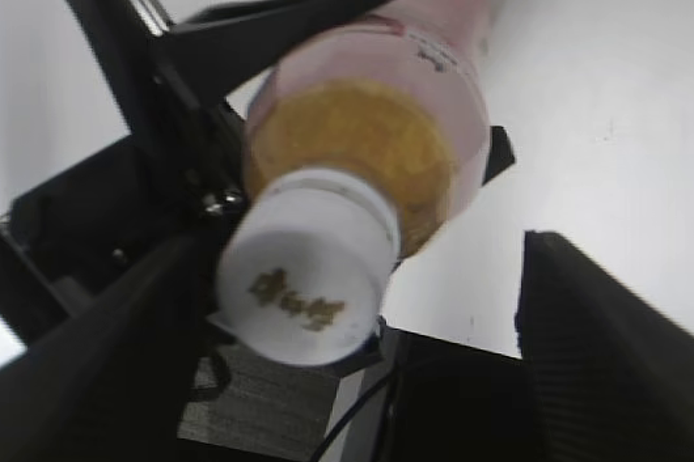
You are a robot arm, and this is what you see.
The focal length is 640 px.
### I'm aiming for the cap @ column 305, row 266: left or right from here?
Left

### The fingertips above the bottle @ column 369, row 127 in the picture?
No

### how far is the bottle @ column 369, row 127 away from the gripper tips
40mm

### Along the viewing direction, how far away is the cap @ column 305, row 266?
119mm

